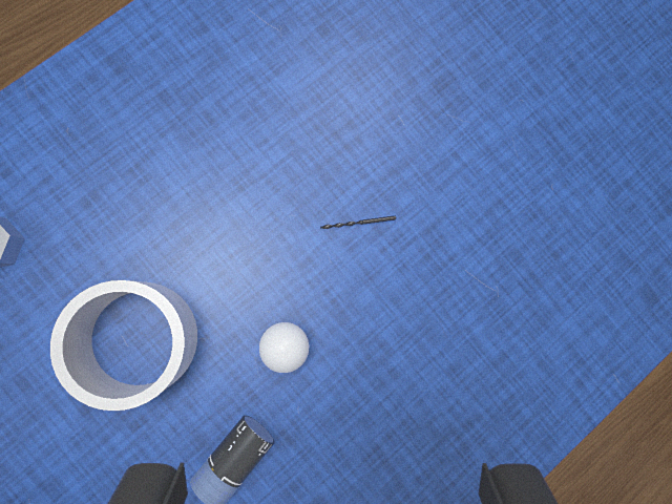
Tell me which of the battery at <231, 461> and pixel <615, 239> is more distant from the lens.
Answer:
pixel <615, 239>
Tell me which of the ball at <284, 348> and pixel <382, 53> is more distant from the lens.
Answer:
pixel <382, 53>
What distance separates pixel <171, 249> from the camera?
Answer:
381 mm
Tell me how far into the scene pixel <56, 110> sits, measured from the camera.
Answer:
382 mm
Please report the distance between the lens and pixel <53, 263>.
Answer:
370 mm
